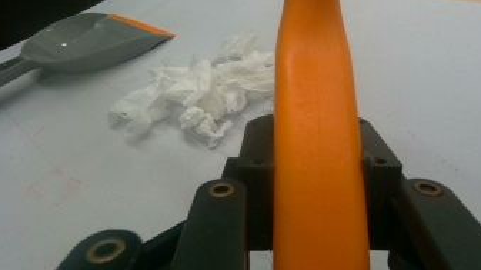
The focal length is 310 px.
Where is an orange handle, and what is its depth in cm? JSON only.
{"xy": [321, 235], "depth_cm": 7.0}
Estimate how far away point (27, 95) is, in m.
0.370
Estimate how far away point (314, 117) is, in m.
0.081
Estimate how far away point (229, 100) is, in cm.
26.4
